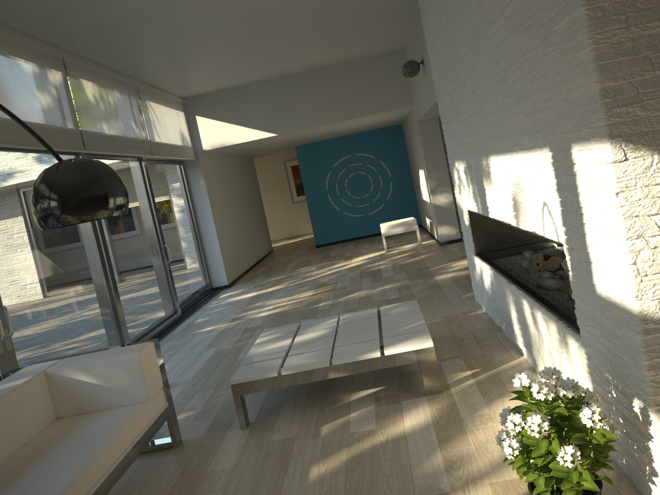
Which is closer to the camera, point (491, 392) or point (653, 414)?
point (653, 414)

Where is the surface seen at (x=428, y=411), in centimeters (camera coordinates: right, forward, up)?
(54, 342, -90)

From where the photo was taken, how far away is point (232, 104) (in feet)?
31.6

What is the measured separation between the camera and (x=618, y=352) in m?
2.20

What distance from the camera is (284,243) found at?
16.0m

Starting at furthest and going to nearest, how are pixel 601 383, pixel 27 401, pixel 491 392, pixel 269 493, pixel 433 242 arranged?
1. pixel 433 242
2. pixel 491 392
3. pixel 27 401
4. pixel 269 493
5. pixel 601 383

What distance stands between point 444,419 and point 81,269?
3673 mm

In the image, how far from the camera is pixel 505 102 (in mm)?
3076

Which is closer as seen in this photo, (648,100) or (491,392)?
(648,100)

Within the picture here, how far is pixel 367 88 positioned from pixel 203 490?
7450 millimetres

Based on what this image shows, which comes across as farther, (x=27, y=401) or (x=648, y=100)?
(x=27, y=401)

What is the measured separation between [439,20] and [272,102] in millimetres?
5329

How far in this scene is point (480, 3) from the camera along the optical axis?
3199mm

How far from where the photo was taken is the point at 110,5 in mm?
4929

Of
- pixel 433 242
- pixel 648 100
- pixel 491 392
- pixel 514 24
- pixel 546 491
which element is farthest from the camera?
pixel 433 242

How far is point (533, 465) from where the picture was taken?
2.13m

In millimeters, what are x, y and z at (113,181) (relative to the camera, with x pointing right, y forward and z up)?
(-653, 1884, 199)

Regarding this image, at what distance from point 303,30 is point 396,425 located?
5.01 metres

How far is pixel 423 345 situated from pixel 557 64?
6.19 feet

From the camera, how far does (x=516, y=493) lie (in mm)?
2448

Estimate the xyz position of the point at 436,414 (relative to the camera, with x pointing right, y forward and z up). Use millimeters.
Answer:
(571, 3356, -896)

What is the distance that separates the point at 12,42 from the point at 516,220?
4195mm

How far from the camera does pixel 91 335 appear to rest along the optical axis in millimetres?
5507
